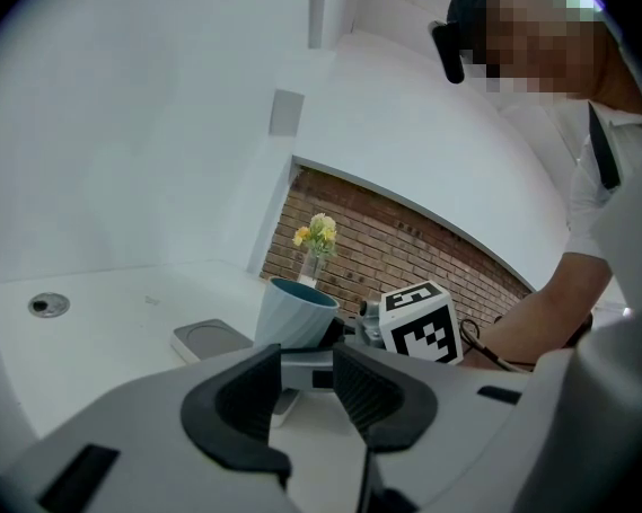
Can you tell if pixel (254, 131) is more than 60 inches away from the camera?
no
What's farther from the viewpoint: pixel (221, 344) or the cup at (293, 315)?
pixel (221, 344)
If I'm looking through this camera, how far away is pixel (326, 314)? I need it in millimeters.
149
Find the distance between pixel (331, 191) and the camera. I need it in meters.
0.975
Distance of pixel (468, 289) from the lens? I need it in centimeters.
106.5
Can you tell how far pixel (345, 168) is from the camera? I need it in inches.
32.8
